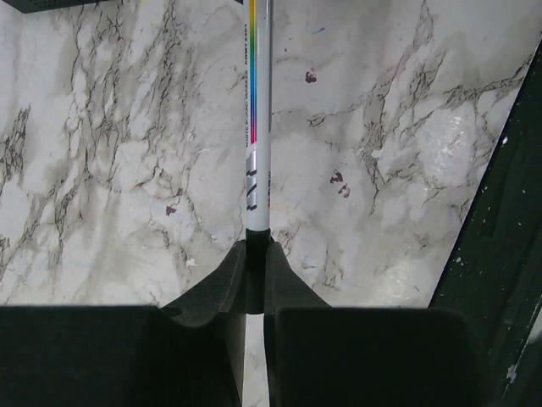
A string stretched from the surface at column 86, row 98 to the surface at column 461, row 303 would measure 0.343 m.
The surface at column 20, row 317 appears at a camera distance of 0.033 m.
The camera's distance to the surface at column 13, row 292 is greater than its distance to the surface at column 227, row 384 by 0.231 m.
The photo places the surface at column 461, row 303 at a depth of 0.229 m.
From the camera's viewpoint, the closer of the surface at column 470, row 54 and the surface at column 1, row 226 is the surface at column 470, row 54.
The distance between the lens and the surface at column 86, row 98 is 0.289 m.
